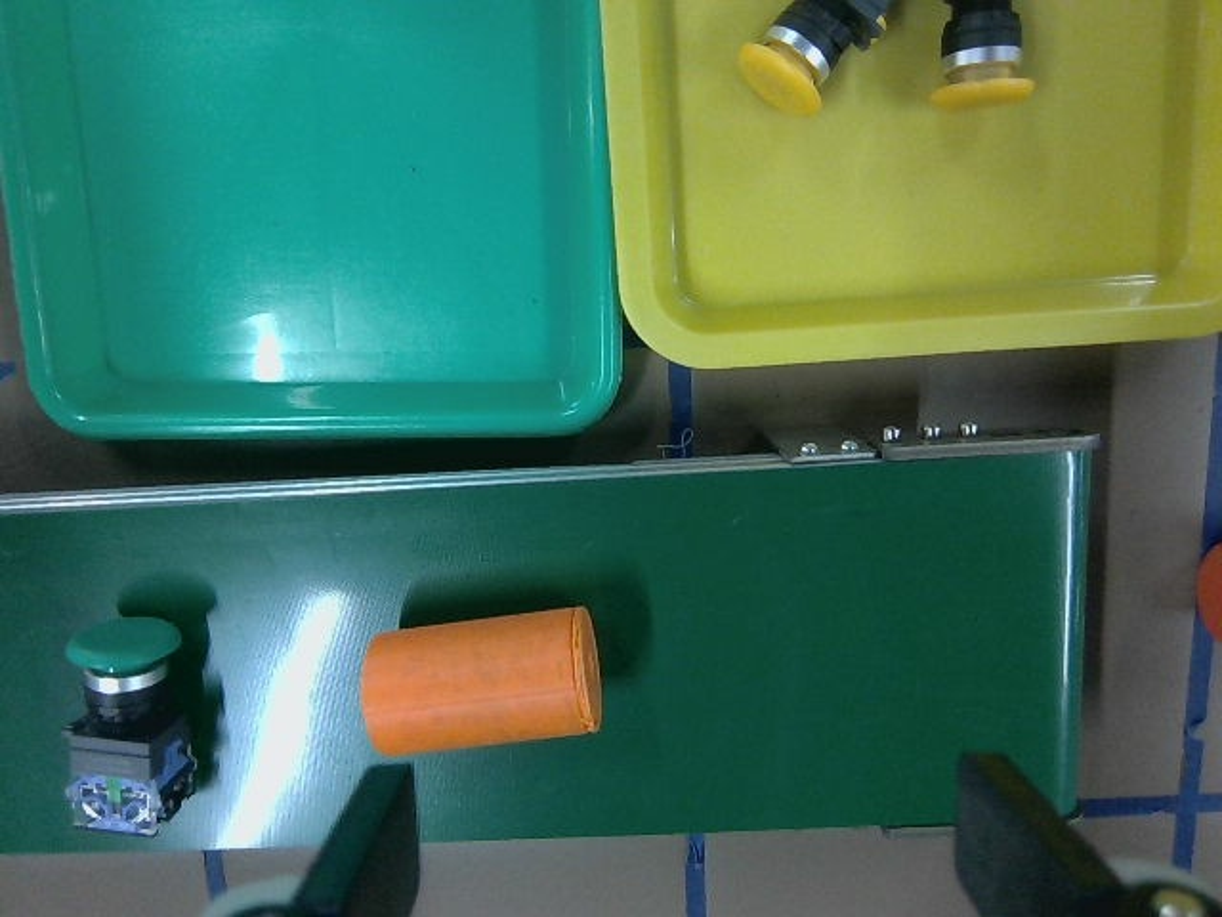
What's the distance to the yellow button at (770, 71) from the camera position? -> 337mm
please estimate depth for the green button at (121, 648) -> 336mm
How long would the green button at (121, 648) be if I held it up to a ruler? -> 41mm
